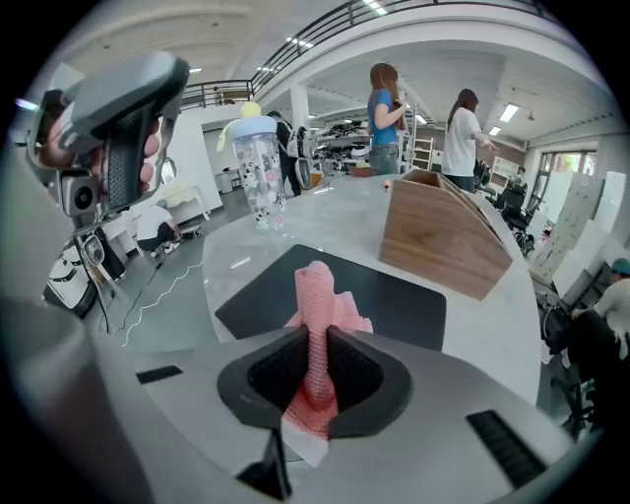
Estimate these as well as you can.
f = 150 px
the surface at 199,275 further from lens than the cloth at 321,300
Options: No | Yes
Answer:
Yes
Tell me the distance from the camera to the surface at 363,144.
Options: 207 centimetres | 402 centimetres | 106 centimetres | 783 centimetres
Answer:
207 centimetres
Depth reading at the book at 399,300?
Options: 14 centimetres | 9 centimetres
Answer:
14 centimetres
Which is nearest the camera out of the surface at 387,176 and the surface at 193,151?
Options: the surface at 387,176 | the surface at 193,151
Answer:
the surface at 387,176
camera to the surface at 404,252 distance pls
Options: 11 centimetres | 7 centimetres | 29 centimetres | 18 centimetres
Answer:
18 centimetres
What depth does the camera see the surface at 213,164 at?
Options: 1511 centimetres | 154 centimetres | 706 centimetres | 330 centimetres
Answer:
330 centimetres
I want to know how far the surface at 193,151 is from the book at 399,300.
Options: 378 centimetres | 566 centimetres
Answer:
378 centimetres
